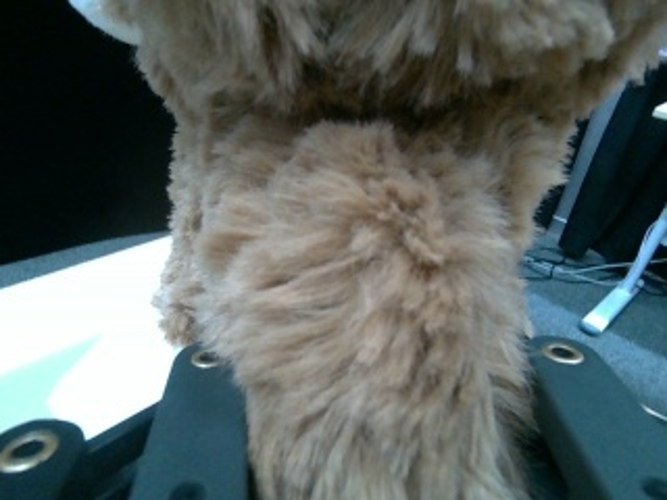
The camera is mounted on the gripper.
Relative to the camera, point (663,357) sits at a depth of 150cm.
Point (61,315) lies at roughly 43cm from the camera.
Point (630,201) appears at a camera distance of 181cm.
